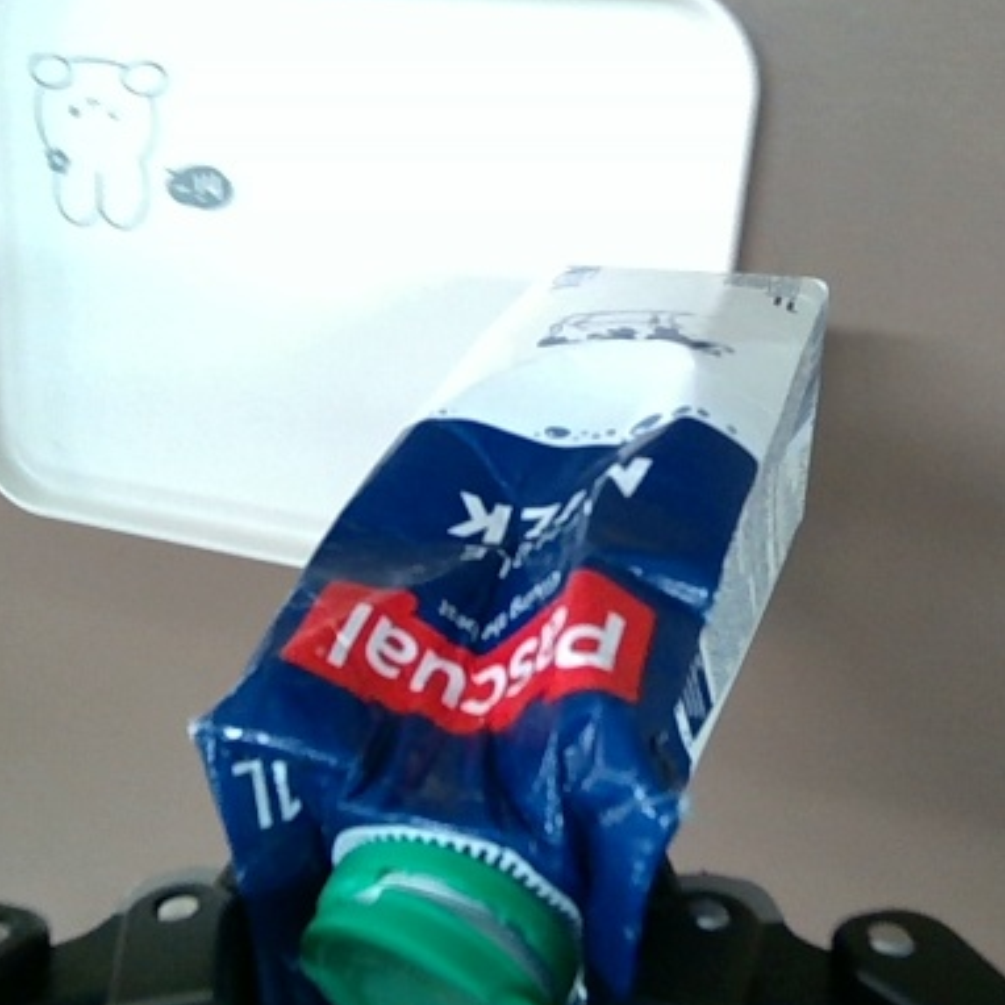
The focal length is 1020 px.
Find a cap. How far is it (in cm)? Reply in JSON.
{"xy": [435, 953], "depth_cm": 10.2}
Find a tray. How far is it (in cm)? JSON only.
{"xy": [253, 185], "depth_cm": 38.2}
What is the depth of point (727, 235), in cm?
33.7
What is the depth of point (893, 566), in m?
0.36
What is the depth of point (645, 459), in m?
0.15
